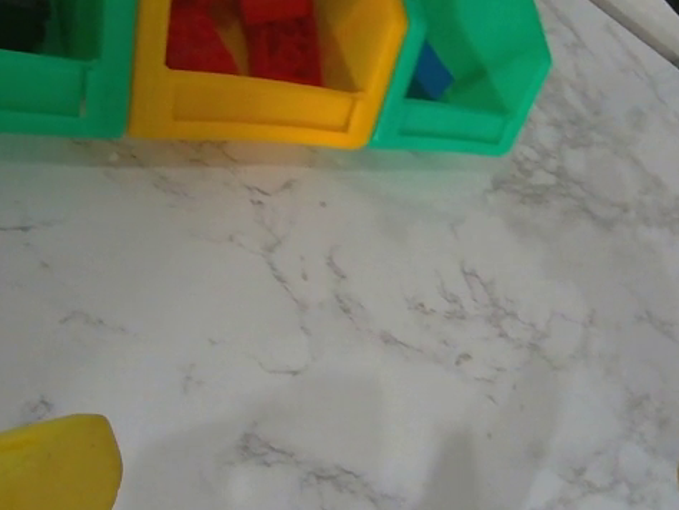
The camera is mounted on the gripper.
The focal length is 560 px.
What do the fingertips have to move, sideways, up/down and forward/back, to reach the orange-yellow bin at [361, 20]? A rough figure will do. -> Go 0.02 m to the left, 0.04 m up and 0.24 m forward.
Please report the distance between the lens and the red lego at [282, 46]. A rough figure will do. -> 0.29 m from the camera.
Which way is the red lego at [282, 46] from the fingertips, left or right, and how far? A rough figure will do. -> Around 0.06 m to the left.
In this camera frame, is the red lego at [282, 46] above or below where the gripper is pointing, i.e. should it move up or down? -> It's up.
